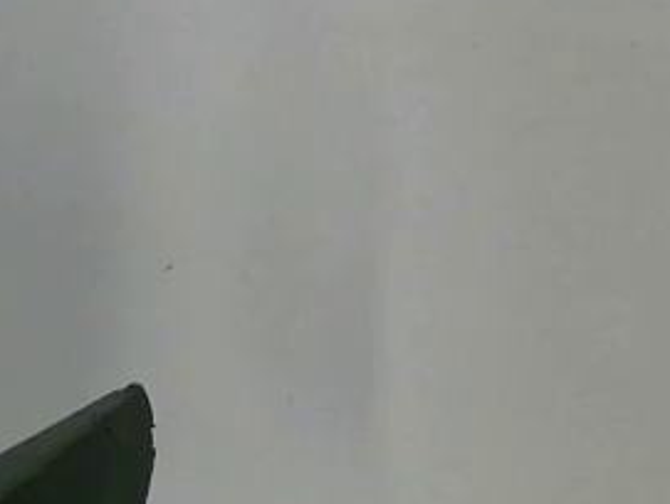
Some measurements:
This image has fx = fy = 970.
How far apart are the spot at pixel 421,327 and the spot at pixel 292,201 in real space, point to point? It comes to 5.9cm.
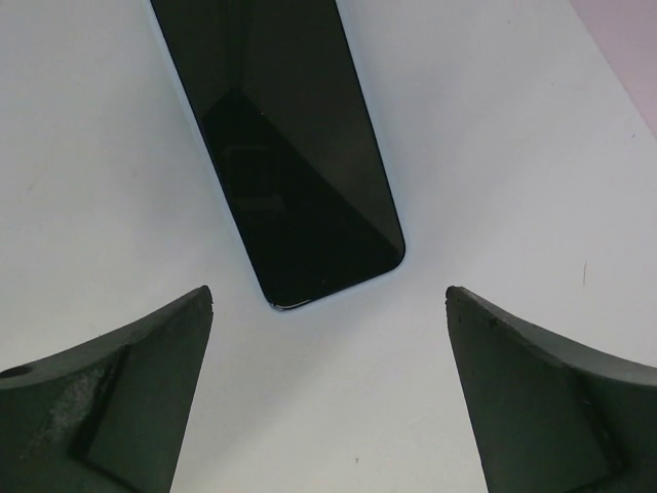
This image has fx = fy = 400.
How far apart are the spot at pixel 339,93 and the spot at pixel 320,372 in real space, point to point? It comes to 13.2cm.
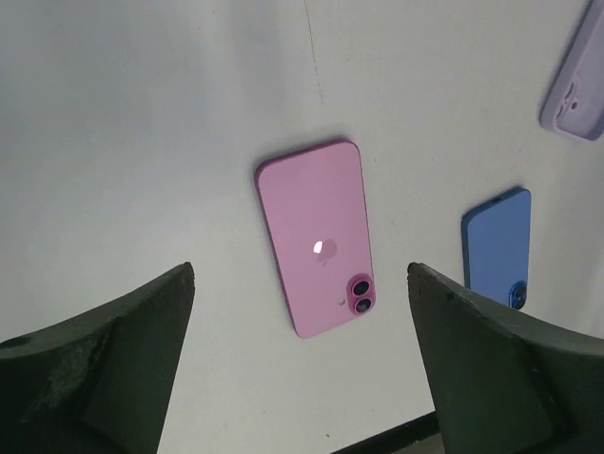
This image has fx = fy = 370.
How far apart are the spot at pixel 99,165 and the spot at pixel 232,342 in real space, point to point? It comes to 15.2cm.
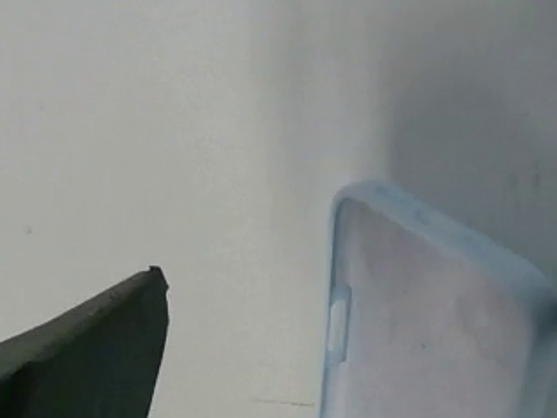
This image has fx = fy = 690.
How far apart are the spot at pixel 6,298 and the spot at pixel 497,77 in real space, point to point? It comes to 26.4cm.
